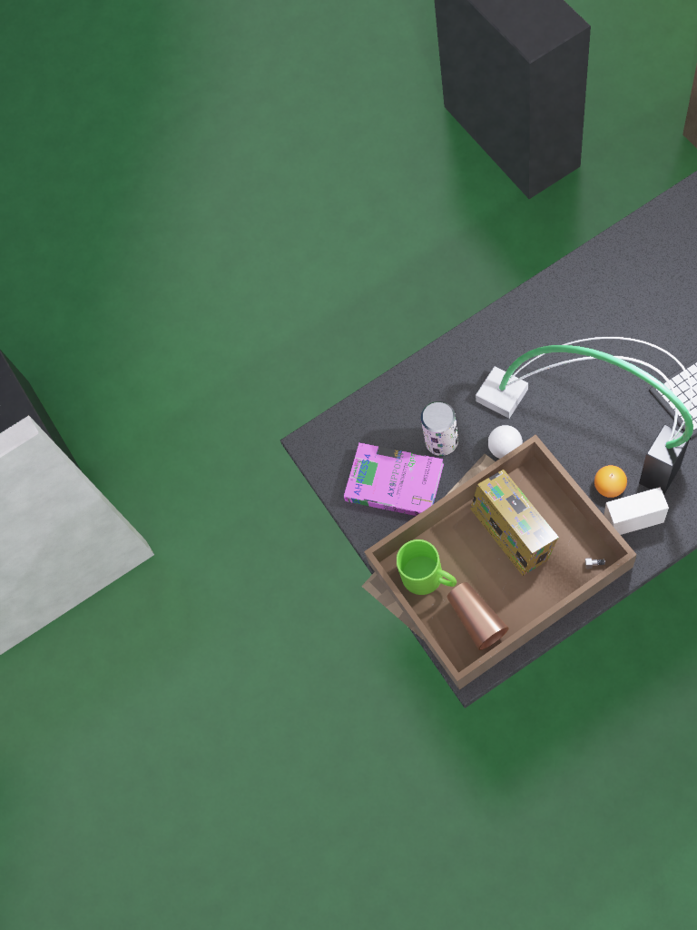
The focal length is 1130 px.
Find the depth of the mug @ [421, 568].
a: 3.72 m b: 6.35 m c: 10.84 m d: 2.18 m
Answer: d
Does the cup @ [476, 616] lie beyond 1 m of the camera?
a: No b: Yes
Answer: b
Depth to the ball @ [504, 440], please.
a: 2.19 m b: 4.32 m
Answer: a
